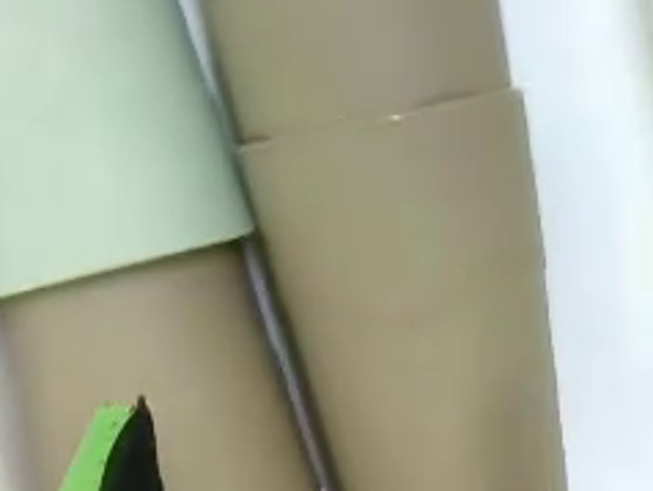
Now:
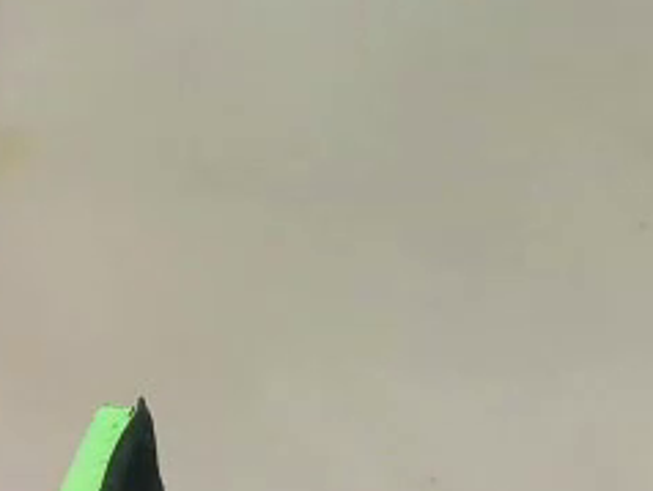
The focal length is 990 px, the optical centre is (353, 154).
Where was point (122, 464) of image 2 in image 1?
on the gripper
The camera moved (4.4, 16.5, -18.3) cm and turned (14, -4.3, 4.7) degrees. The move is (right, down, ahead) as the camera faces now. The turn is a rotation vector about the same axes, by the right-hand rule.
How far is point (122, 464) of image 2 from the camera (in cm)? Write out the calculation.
Same point in image 1: it moves with the camera, so can't triangulate
Depth by eye ~ 11.5 cm
